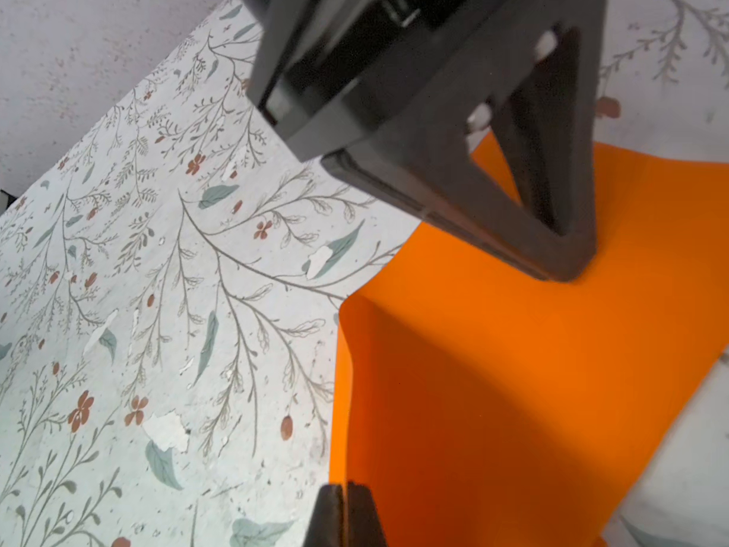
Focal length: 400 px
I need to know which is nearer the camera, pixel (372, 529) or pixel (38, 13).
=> Pixel (372, 529).
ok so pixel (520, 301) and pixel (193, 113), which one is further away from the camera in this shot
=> Pixel (193, 113).
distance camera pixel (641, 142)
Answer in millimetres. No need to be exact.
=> 141 mm.
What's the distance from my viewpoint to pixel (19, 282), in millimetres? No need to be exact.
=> 320 mm.
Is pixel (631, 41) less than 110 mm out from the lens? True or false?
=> False.
